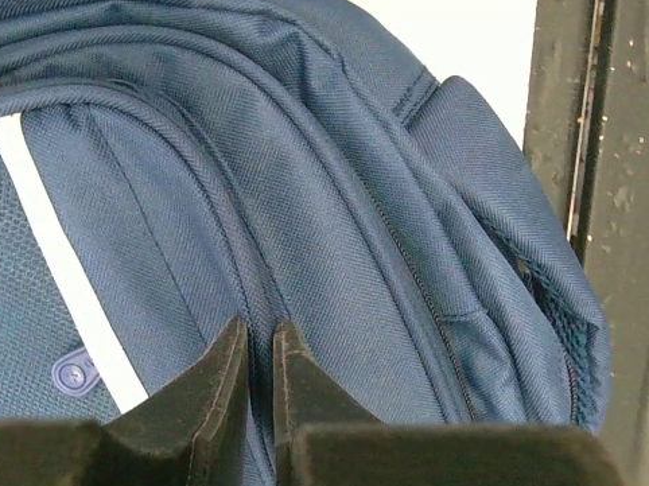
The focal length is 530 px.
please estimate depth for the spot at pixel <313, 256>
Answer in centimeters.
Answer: 15.4 centimeters
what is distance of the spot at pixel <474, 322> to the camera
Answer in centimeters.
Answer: 17.5 centimeters
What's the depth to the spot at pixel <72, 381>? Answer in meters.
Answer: 0.152 meters
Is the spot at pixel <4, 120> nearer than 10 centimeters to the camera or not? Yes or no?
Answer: no
